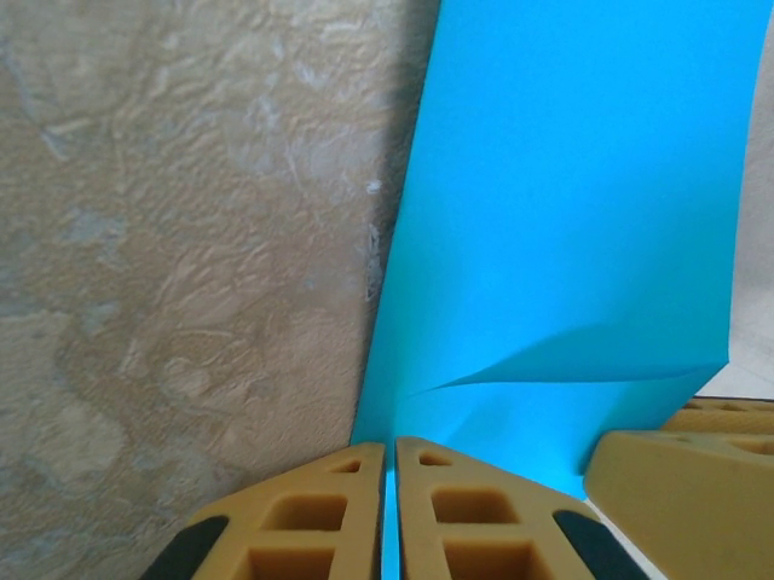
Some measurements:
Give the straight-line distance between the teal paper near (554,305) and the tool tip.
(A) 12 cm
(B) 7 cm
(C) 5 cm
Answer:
C
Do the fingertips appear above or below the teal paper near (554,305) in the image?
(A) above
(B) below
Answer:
B
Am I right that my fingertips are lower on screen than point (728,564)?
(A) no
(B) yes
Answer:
A
